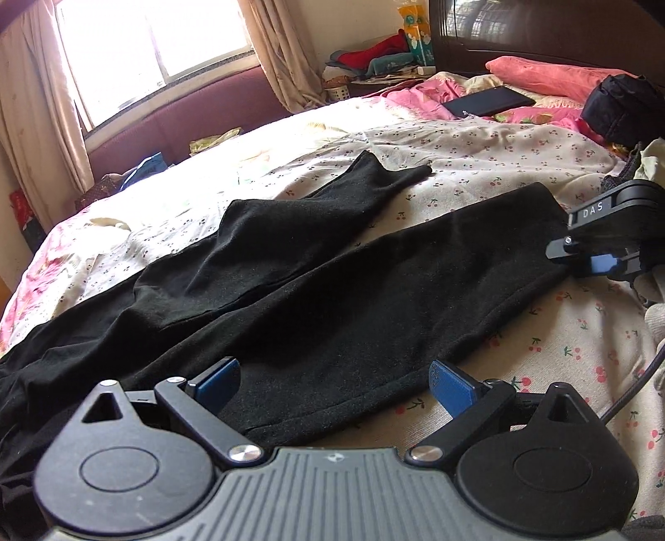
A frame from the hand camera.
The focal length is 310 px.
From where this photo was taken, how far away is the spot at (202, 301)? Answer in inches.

About 11.6 inches

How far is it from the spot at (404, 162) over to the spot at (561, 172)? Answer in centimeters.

About 24.0 centimeters

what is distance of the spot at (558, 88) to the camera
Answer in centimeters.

About 41.1 centimeters

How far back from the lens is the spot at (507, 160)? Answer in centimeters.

About 39.3 centimeters

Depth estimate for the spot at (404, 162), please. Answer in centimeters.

About 44.5 centimeters

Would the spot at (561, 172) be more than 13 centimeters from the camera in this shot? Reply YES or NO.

YES

